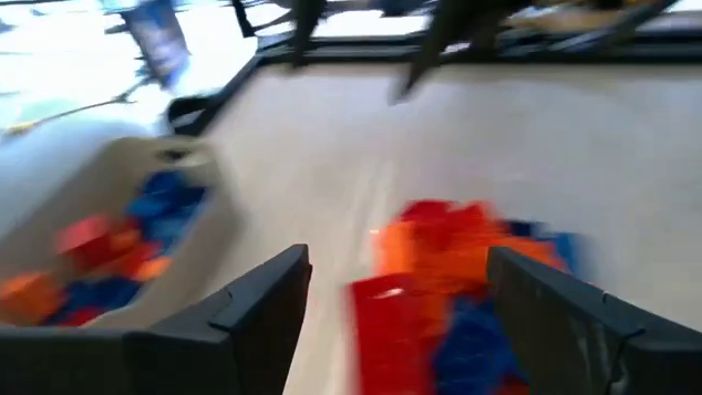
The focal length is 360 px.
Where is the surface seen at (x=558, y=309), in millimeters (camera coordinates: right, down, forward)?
(42, 22, 71)

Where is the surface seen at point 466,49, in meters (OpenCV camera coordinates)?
(0.168, -0.216, 0.519)

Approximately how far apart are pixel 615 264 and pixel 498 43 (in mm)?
363

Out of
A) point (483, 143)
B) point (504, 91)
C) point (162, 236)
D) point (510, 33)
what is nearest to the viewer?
point (162, 236)

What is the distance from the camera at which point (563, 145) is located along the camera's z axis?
1.260 ft

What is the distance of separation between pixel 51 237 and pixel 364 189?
0.29 metres

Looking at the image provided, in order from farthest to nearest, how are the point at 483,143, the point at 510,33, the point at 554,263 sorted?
the point at 510,33 → the point at 483,143 → the point at 554,263

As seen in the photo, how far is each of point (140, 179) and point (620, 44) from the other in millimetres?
620

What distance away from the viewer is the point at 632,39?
47.7 cm

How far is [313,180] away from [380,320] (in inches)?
9.27

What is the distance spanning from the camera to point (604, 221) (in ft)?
1.02

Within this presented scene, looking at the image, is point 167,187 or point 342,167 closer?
point 167,187

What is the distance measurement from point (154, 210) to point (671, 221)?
45.1cm

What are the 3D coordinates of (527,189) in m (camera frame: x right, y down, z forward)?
(0.174, -0.008, 0.349)

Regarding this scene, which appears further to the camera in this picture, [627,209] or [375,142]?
[375,142]

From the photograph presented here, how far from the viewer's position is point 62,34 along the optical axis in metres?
3.33

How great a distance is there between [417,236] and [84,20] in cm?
426.1

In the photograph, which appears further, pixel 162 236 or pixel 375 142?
pixel 375 142

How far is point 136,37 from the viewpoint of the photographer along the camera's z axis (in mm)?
2410

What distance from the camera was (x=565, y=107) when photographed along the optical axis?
0.42 m

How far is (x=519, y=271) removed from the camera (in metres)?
0.09

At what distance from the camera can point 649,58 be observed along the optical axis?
1.505 ft

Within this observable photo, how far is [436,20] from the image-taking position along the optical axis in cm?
18.4
